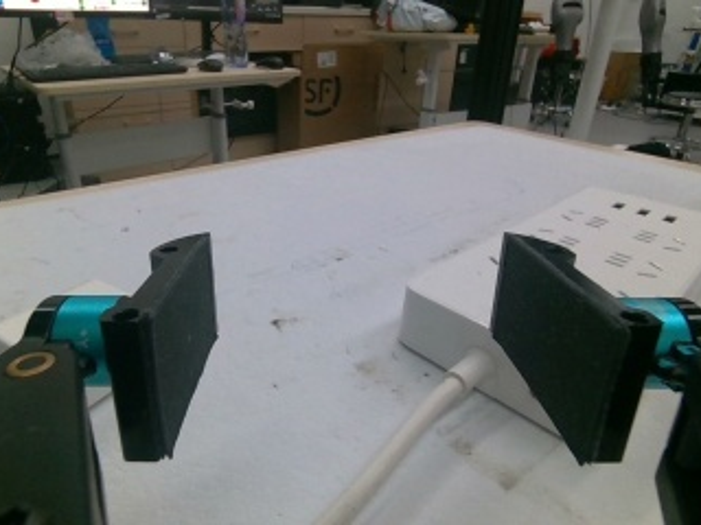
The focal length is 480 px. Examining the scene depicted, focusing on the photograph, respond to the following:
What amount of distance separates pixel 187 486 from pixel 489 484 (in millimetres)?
97

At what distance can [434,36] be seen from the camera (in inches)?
83.13

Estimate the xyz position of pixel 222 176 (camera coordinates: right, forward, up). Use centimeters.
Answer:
(-11.7, 42.2, 7.8)

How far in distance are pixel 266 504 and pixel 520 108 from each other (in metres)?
2.838

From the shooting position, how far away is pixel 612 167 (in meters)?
0.504

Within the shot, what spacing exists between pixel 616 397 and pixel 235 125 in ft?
8.843

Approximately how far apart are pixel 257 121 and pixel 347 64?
57.9 centimetres

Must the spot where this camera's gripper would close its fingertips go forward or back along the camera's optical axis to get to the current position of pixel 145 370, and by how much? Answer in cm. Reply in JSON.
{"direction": "back", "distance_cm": 4.1}

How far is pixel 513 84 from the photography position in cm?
272.8

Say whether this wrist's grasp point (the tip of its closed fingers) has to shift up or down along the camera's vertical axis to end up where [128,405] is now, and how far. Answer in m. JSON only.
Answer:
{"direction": "down", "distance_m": 0.021}

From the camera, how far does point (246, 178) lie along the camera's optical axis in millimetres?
421

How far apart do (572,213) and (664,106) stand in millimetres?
3298

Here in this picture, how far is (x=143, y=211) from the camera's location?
13.51 inches

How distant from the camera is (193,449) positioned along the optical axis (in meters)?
0.161

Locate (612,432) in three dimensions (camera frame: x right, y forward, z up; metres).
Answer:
(0.042, 0.079, -0.027)

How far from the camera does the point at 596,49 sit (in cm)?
200.0

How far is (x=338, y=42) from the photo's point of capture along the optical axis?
2.495m

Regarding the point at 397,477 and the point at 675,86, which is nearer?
the point at 397,477

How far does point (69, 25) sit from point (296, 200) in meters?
1.492

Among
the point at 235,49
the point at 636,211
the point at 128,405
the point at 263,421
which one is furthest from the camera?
the point at 235,49

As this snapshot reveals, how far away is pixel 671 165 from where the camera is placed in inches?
20.67

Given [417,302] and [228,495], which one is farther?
[417,302]

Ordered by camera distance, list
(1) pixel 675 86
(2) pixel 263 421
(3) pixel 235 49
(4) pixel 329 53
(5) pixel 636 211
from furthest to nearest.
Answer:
(1) pixel 675 86, (4) pixel 329 53, (3) pixel 235 49, (5) pixel 636 211, (2) pixel 263 421

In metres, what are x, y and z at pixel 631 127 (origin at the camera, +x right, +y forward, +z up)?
(1.884, 3.337, 0.908)

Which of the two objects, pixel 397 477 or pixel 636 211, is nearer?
pixel 397 477

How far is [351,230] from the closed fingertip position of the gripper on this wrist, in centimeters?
22.1

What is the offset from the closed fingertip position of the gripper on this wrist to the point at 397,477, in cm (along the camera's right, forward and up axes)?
(1.4, 4.5, -6.9)
